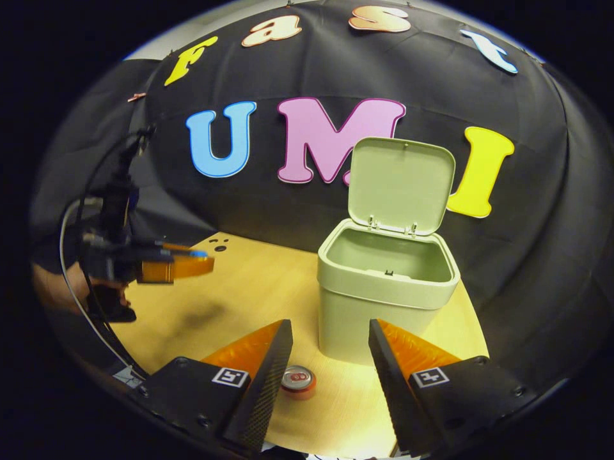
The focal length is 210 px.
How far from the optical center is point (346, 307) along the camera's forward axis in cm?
25.5

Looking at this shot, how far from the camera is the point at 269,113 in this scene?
508mm

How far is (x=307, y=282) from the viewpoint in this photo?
61.8 centimetres

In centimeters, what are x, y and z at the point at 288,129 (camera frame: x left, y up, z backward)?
(6.1, 32.4, -51.9)

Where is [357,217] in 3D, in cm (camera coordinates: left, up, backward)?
(-9.7, 2.8, -39.0)

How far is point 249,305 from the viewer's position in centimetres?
51.0

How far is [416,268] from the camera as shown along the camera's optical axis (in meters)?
0.39

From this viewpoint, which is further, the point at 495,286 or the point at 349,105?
the point at 495,286

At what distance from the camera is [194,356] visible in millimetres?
325

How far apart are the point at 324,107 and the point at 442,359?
59.1 cm

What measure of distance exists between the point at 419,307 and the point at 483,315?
0.70 metres

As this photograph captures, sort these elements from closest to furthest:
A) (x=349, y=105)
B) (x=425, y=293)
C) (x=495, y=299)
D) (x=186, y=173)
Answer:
(x=425, y=293)
(x=349, y=105)
(x=495, y=299)
(x=186, y=173)

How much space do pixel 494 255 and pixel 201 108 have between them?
3.875 ft

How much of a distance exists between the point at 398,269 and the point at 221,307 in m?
0.47

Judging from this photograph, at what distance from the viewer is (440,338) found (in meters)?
0.36

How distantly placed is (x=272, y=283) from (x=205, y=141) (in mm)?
603

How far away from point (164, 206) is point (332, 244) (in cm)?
90.4

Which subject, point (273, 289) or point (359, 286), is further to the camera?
point (273, 289)

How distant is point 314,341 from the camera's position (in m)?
0.40

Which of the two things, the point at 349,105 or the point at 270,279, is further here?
the point at 270,279

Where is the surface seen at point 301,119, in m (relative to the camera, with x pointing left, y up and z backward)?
(0.024, 0.344, -0.491)

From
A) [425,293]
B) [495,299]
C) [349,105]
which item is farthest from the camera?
[495,299]

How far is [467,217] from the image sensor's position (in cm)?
45.7
